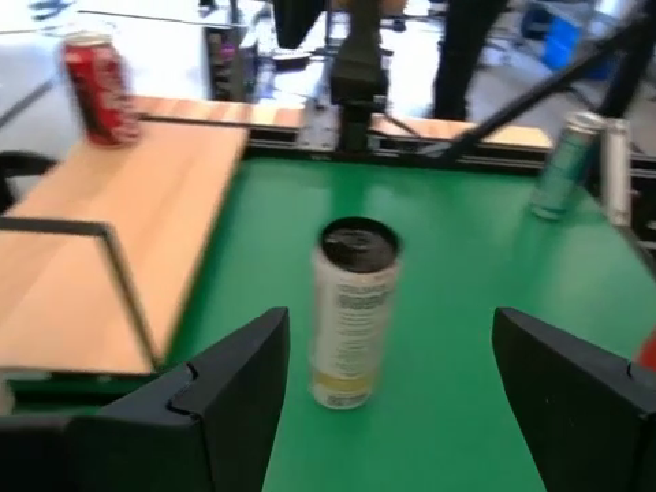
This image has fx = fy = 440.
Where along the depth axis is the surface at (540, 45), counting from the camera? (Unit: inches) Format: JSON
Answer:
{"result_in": 169.5}
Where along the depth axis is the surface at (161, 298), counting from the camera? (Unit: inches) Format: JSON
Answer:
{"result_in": 15.2}
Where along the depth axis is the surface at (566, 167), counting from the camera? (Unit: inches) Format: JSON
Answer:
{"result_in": 22.3}
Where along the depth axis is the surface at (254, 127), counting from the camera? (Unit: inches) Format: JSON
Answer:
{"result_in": 28.3}
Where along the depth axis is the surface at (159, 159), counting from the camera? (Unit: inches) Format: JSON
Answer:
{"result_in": 22.1}
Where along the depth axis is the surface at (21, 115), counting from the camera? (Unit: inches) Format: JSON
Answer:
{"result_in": 96.6}
